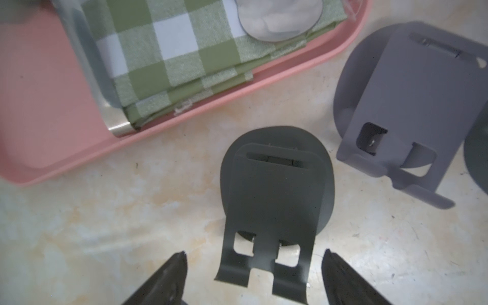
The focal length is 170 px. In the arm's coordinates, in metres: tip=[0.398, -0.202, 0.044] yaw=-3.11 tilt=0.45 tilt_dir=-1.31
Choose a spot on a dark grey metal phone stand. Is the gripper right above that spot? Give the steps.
Dark grey metal phone stand: at (410, 97)
Going straight down, the gripper lands at: (254, 232)
Error right in the image ≈ 0.088 m
Error up in the image ≈ 0.083 m
Image right, in the arm's axes = (cos(yaw), sin(yaw)) = (cos(-3.11), sin(-3.11)) = (-1.000, -0.032)
Image up, in the arm's axes = (-sin(yaw), cos(yaw)) = (0.032, -1.000)
Move = error right × image right + error up × image up = 0.088 × (-1.000, -0.032) + 0.083 × (0.032, -1.000) = (-0.085, -0.086) m
Goal = tip + move = (0.398, -0.202) + (-0.085, -0.086) = (0.313, -0.288) m
Distance to move = √((-0.085)² + (-0.086)²) = 0.121 m
Lined up (within 0.02 m)? 0.121 ≥ 0.02, so no
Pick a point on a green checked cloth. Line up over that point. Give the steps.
Green checked cloth: at (178, 51)
Going straight down, the gripper lands at: (254, 232)
Error right in the image ≈ -0.047 m
Error up in the image ≈ 0.117 m
Image right, in the arm's axes = (cos(yaw), sin(yaw)) = (cos(-3.11), sin(-3.11)) = (-1.000, -0.032)
Image up, in the arm's axes = (-sin(yaw), cos(yaw)) = (0.032, -1.000)
Move = error right × image right + error up × image up = -0.047 × (-1.000, -0.032) + 0.117 × (0.032, -1.000) = (0.051, -0.115) m
Goal = tip + move = (0.398, -0.202) + (0.051, -0.115) = (0.449, -0.317) m
Distance to move = √(0.051² + (-0.115)²) = 0.126 m
Already lined up (within 0.02 m)? 0.126 ≥ 0.02, so no
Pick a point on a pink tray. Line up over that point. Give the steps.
Pink tray: at (55, 135)
Going straight down, the gripper lands at: (254, 232)
Error right in the image ≈ -0.167 m
Error up in the image ≈ 0.070 m
Image right, in the arm's axes = (cos(yaw), sin(yaw)) = (cos(-3.11), sin(-3.11)) = (-1.000, -0.032)
Image up, in the arm's axes = (-sin(yaw), cos(yaw)) = (0.032, -1.000)
Move = error right × image right + error up × image up = -0.167 × (-1.000, -0.032) + 0.070 × (0.032, -1.000) = (0.169, -0.065) m
Goal = tip + move = (0.398, -0.202) + (0.169, -0.065) = (0.567, -0.267) m
Distance to move = √(0.169² + (-0.065)²) = 0.181 m
Already lined up (within 0.02 m)? 0.181 ≥ 0.02, so no
